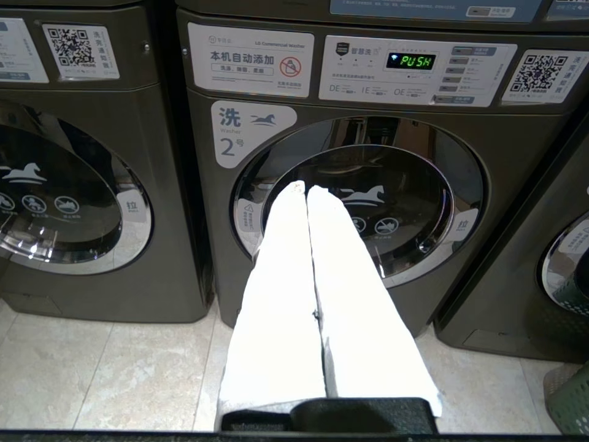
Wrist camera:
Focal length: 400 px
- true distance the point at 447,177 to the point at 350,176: 18.6 cm
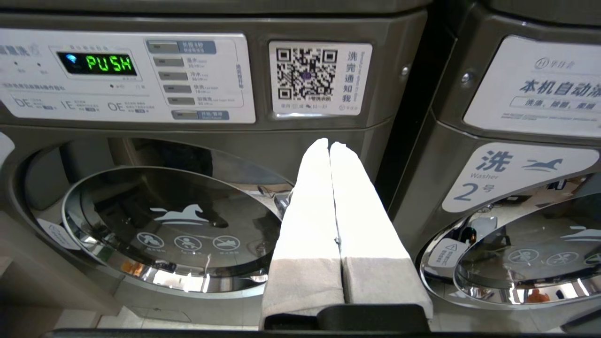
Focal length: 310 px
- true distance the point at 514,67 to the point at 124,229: 64.6 cm
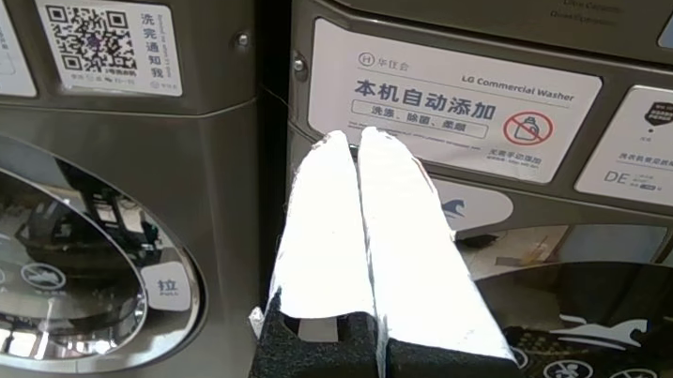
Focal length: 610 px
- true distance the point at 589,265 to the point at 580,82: 24.2 cm
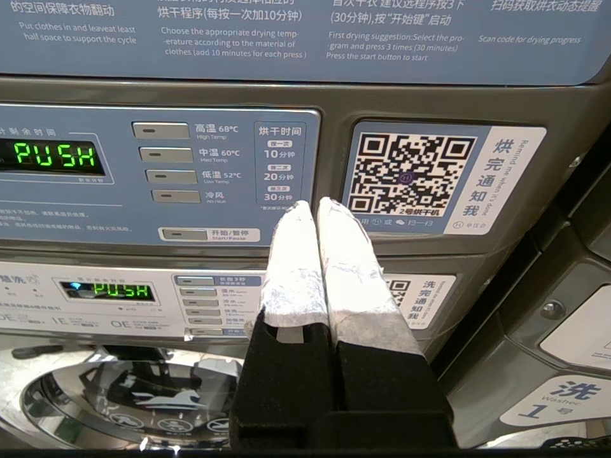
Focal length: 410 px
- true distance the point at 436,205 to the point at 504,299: 20.0 cm
